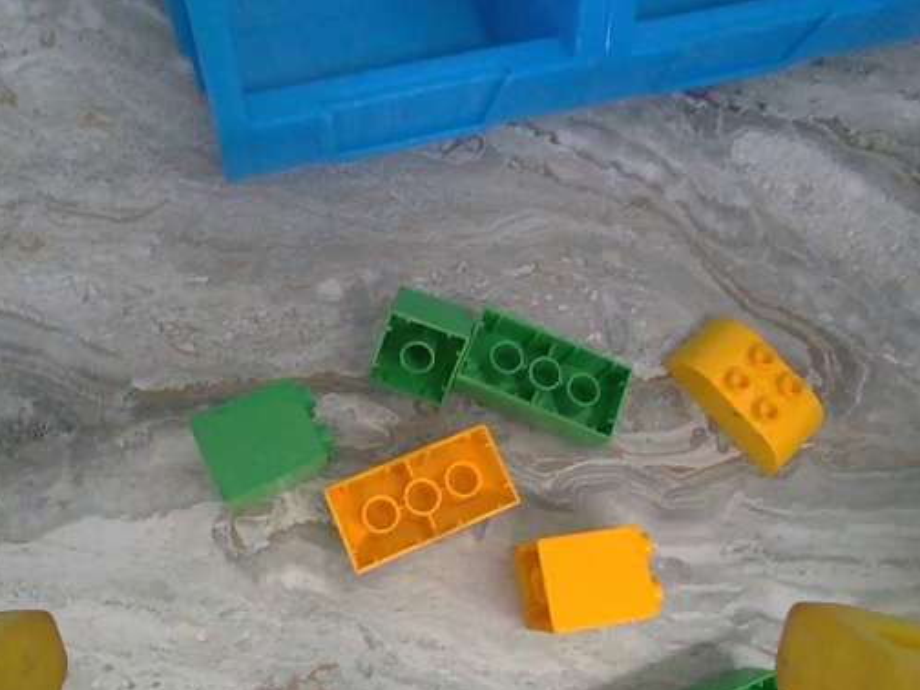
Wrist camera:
Fingertips to the long orange brick near [420, 499], what's the distance? I need it in cm. -> about 16.8 cm
Along the gripper's pointing direction, how far is the fingertip plane from the green cube? I need it in cm. -> about 14.1 cm
Tell me which way, left or right, the TCP should go for the long green brick near [544, 373]. -> right
Could you tell me how far to the left or right the square orange brick near [590, 581] is from the fingers? I need it in cm. -> right by 6.0 cm
What's the approach-axis offset to the square orange brick near [590, 581] from the fingertips? I need it in cm. -> about 12.3 cm
